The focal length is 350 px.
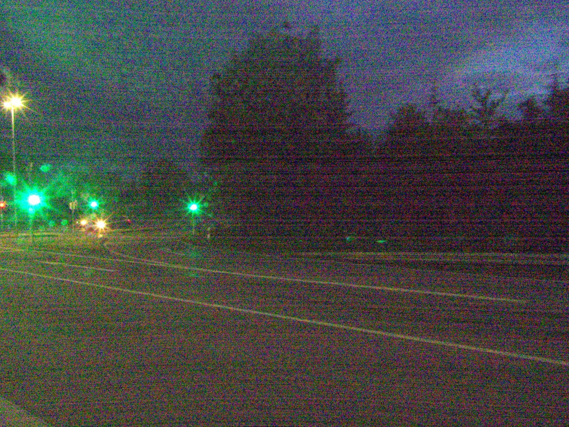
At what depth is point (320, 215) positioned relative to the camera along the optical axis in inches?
804

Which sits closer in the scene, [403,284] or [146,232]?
[403,284]

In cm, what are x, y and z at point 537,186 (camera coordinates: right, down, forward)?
(987, -100, 1432)

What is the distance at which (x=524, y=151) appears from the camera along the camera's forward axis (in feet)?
50.9

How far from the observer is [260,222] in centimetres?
2425

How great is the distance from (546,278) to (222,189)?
21852 mm

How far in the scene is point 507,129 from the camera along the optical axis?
14.8m

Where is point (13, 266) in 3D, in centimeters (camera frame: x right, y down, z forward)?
(-870, 164, 1067)

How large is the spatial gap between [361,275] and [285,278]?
2299 mm

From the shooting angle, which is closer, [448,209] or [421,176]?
[448,209]

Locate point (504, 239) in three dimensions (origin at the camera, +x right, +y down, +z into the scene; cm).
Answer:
(904, 105, 1498)

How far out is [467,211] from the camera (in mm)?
16239

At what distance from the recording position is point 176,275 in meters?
9.55

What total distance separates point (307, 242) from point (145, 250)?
28.6ft

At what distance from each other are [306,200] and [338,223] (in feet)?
6.93

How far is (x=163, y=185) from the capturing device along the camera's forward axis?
69.1m

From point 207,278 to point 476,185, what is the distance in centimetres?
1276

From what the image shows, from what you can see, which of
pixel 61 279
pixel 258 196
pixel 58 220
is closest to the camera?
pixel 61 279

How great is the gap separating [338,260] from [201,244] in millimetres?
9919

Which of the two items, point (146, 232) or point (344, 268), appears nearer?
point (344, 268)

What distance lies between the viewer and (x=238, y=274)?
10.3m

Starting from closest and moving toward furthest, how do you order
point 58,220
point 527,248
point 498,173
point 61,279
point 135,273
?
point 61,279 → point 135,273 → point 527,248 → point 498,173 → point 58,220

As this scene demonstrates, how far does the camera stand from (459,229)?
52.5 feet
